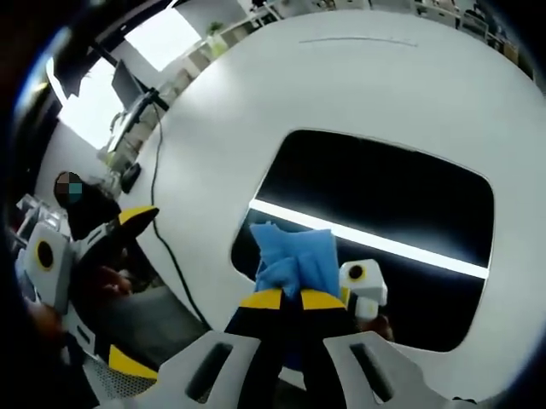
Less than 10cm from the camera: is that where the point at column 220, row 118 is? No
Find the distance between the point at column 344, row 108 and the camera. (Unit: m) 0.18m, roughly.
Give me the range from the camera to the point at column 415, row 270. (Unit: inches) It's roughly 4in from the lens.
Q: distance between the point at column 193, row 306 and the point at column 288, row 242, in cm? It comes to 14cm.
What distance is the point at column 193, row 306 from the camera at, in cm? Roughly 16cm.
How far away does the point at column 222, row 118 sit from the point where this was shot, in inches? It's 11in away.
